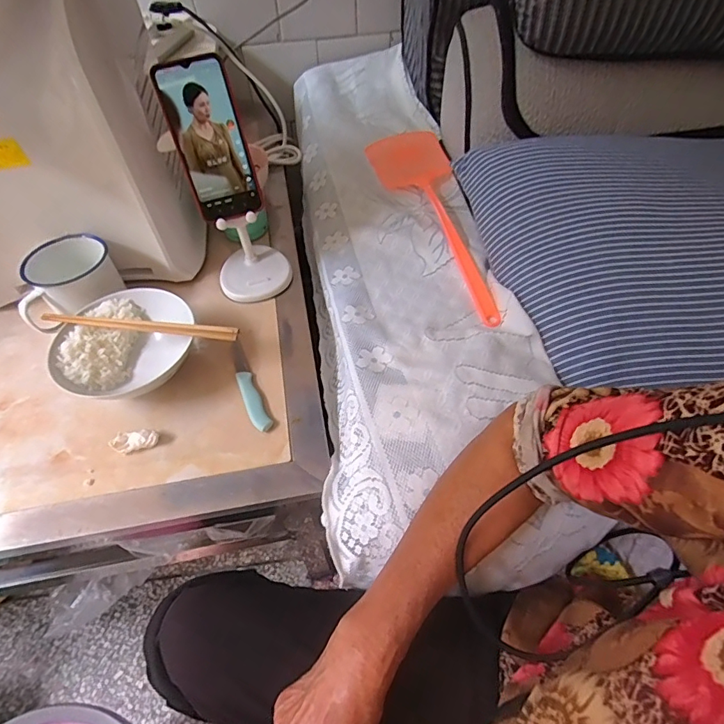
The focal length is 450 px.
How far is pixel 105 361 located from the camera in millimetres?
503

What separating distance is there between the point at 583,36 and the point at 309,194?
0.438 metres

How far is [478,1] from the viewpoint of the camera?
67.0cm

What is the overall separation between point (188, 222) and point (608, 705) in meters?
0.638

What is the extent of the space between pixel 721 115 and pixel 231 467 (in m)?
0.861

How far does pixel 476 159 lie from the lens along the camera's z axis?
25.11 inches

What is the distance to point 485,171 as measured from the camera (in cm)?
64.1

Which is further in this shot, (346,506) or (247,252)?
(247,252)

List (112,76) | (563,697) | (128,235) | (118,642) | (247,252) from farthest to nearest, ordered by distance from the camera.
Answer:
(118,642), (247,252), (128,235), (112,76), (563,697)

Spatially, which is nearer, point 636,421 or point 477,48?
point 636,421

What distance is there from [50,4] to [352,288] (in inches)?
15.46

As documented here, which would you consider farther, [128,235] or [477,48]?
[477,48]

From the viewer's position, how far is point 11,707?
762mm

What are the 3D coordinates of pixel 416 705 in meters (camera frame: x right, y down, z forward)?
(0.045, 0.286, 0.373)

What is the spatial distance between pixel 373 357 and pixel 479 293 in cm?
17.6

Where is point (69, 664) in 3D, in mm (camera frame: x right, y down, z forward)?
(-528, 545, 798)

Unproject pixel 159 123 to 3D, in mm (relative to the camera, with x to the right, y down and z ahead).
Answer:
(-232, -273, 511)

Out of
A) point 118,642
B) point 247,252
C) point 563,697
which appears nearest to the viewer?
point 563,697

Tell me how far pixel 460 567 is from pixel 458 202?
551mm

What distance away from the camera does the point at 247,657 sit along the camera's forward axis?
1.209 ft

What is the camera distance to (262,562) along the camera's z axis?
2.949 ft

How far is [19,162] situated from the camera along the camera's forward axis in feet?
1.565

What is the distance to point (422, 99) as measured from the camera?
81.0cm
